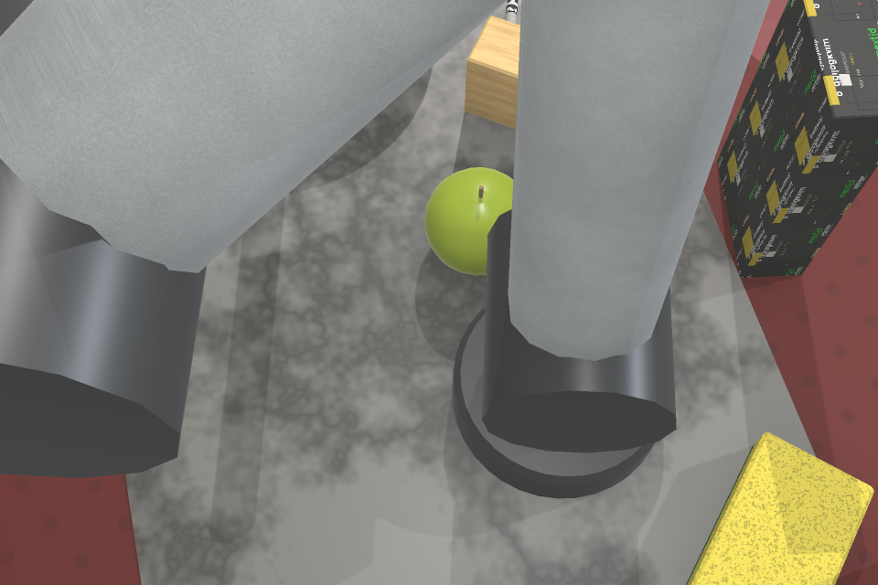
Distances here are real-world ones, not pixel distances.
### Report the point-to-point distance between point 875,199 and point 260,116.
56.9 cm

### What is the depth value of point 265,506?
61.2 cm

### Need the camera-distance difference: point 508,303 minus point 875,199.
-17.9 cm

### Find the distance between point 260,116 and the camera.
23.0 cm

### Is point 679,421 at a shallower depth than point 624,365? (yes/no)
no

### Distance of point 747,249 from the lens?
65.9 cm

